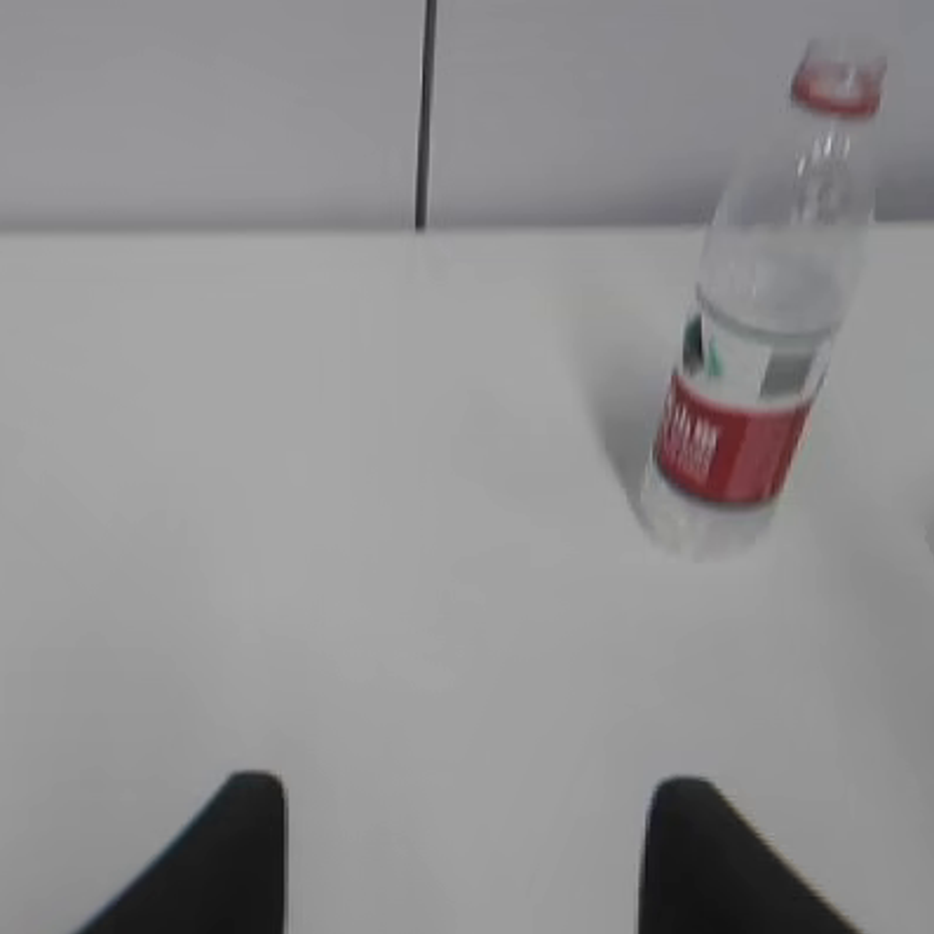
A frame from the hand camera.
Prompt: Turning the picture 90 degrees clockwise into portrait, which half would hold the bottle at pixel (780, 264), the top or bottom?
a) top
b) bottom
Response: b

Prompt: For the bottle at pixel (780, 264) to come early in a sideways sweep across the picture, which side should the sweep start on, left or right?
a) left
b) right
Response: b

